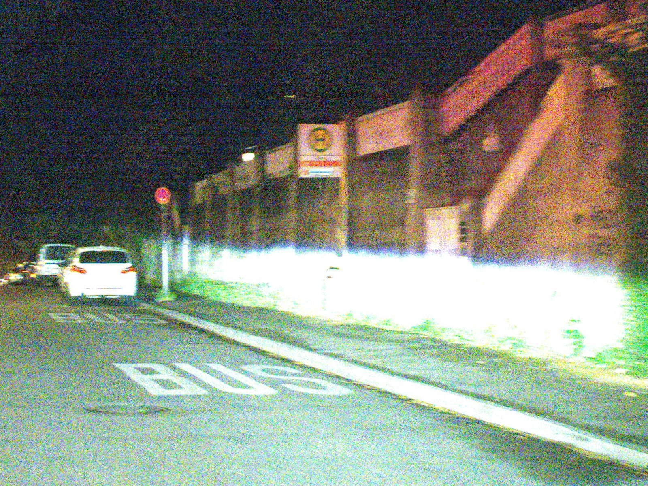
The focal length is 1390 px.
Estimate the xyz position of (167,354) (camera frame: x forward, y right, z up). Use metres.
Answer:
(18.88, -2.14, -1.52)

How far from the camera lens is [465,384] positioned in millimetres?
13811

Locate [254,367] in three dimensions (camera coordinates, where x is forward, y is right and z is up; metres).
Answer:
(17.16, -0.86, -1.53)

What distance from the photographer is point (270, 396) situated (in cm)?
1391

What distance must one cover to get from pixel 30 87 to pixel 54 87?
437cm

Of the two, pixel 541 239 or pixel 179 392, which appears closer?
pixel 179 392

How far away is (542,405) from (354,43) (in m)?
12.5

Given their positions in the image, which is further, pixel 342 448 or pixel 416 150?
pixel 416 150

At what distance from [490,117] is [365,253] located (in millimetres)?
4063

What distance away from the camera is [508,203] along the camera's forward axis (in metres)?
18.1

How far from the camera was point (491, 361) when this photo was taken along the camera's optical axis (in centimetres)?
1560

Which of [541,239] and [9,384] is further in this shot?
[541,239]

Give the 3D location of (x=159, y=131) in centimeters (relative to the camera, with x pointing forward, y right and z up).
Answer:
(5380, -638, 428)

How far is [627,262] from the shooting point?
1474cm

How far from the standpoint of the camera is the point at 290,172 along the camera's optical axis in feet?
99.3

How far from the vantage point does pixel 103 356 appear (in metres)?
18.5

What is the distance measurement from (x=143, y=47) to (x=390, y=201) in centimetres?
3710

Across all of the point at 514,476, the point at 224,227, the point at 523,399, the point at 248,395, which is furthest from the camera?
the point at 224,227

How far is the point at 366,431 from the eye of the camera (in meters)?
11.3

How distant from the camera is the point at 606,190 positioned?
15.3 metres

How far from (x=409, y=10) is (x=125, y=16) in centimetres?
4102

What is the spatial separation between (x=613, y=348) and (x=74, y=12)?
5045 centimetres

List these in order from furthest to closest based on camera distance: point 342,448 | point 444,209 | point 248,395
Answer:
point 444,209 → point 248,395 → point 342,448
